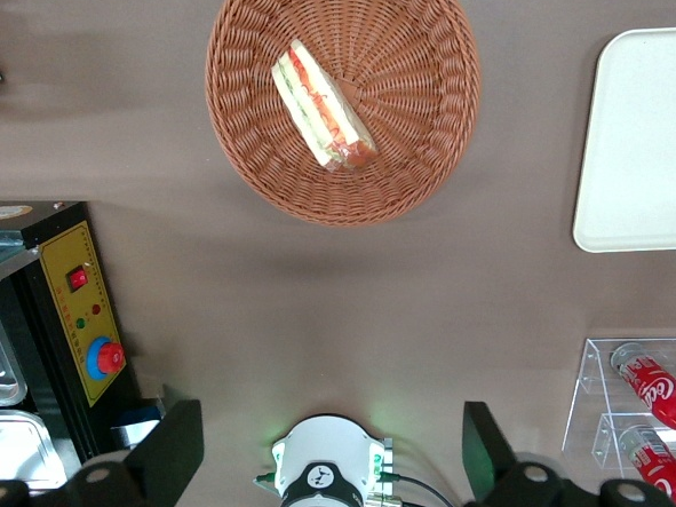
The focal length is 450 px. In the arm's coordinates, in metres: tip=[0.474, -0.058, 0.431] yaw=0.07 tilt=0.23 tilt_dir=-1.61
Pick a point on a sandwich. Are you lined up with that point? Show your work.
Sandwich: at (336, 136)
Spot straight below the gripper: (365, 176)
Gap right in the picture ~ -0.023 m
Gap up in the picture ~ 0.061 m
Picture right, in the arm's axes = (cos(yaw), sin(yaw)) = (cos(0.07), sin(0.07)) = (0.998, 0.070)
Picture up, in the arm's axes = (-sin(yaw), cos(yaw)) = (-0.070, 0.998)
Move = gap right * picture right + gap up * picture up = -0.023 * (0.998, 0.070) + 0.061 * (-0.070, 0.998) = (-0.027, 0.059) m
Goal = tip + move = (0.474, -0.058) + (-0.027, 0.059) = (0.447, 0.001) m
Length of the move = sqrt((-0.027)**2 + 0.059**2) = 0.065 m
Lined up (within 0.02 m)? 0.065 >= 0.02, so no
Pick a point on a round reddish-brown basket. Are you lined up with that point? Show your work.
Round reddish-brown basket: at (395, 45)
Spot straight below the gripper: (365, 176)
Gap right in the picture ~ 0.036 m
Gap up in the picture ~ 0.146 m
Picture right, in the arm's axes = (cos(yaw), sin(yaw)) = (cos(0.07), sin(0.07)) = (0.998, 0.070)
Picture up, in the arm's axes = (-sin(yaw), cos(yaw)) = (-0.070, 0.998)
Move = gap right * picture right + gap up * picture up = 0.036 * (0.998, 0.070) + 0.146 * (-0.070, 0.998) = (0.026, 0.148) m
Goal = tip + move = (0.474, -0.058) + (0.026, 0.148) = (0.500, 0.090) m
Length of the move = sqrt(0.026**2 + 0.148**2) = 0.150 m
Lined up (within 0.02 m)? 0.150 >= 0.02, so no
